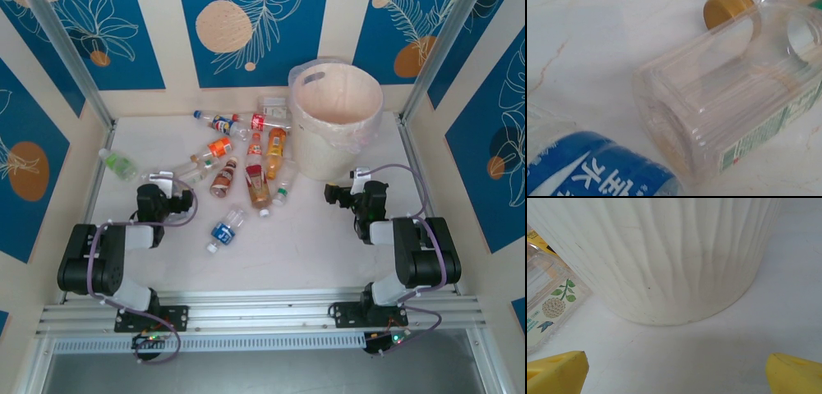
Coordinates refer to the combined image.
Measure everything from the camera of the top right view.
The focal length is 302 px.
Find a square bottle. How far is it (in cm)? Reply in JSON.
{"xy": [737, 109], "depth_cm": 13.4}
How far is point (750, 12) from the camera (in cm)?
18.4
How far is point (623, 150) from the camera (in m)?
0.119
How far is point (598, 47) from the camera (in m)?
0.233
